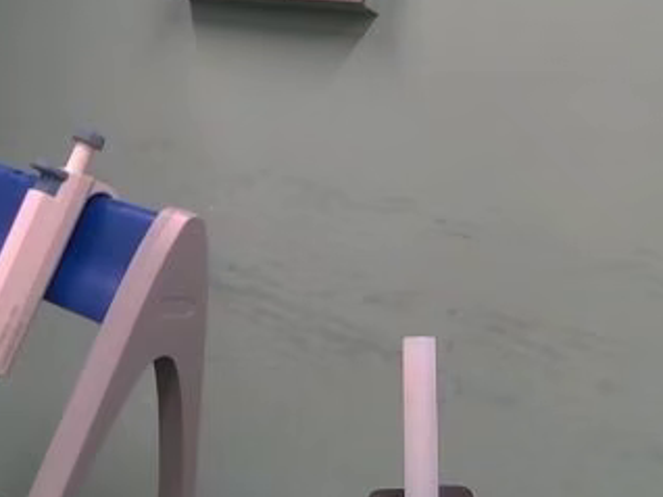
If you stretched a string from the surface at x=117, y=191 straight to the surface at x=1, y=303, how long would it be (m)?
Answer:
Approximately 0.555 meters.
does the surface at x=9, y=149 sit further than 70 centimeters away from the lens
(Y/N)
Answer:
Y.
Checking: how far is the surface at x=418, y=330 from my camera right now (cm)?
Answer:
Around 78.3 centimeters.
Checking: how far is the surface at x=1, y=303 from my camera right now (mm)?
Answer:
It's roughly 454 millimeters from the lens.
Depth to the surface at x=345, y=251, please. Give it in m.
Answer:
0.830 meters.
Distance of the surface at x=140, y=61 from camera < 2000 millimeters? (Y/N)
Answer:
Y.
